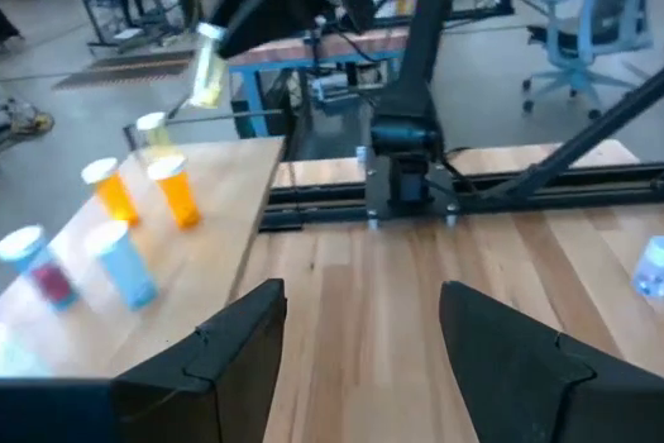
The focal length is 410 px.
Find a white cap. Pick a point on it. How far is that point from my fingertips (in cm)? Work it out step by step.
Where the fingertips would meet: pixel (370, 300), depth ≈ 11.0 cm
White cap: pixel (100, 168), depth ≈ 35.4 cm
Forward = object depth - fingertip depth = 35.4 - 11.0 = 24.4 cm
Right of the fingertips ≈ -21.2 cm
Down from the fingertips ≈ -7.1 cm
Distance = √(forward² + right² + down²) = √(24.4² + (-21.2)² + (-7.1)²) = 33.1 cm
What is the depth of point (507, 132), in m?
2.420
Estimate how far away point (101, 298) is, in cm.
31.3
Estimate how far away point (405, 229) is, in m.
0.565
